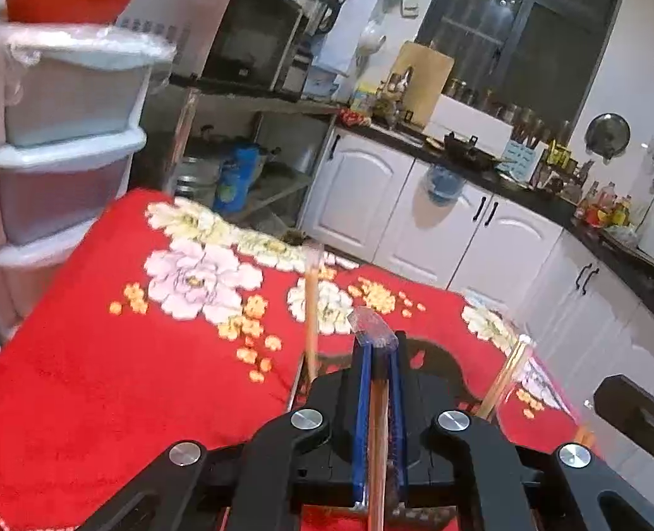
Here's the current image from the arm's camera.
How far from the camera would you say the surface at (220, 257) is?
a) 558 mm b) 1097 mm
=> a
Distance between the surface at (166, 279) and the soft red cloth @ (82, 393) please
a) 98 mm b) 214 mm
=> b
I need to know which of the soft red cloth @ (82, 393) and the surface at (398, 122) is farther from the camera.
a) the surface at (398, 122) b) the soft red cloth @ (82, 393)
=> a
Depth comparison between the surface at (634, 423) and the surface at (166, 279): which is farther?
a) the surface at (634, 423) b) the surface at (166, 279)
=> b
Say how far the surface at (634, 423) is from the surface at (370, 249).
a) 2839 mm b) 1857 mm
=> b
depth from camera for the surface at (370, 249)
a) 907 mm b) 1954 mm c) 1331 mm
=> b
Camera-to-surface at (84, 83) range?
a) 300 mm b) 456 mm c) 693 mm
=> b
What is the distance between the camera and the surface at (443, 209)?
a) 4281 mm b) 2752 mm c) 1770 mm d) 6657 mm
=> c
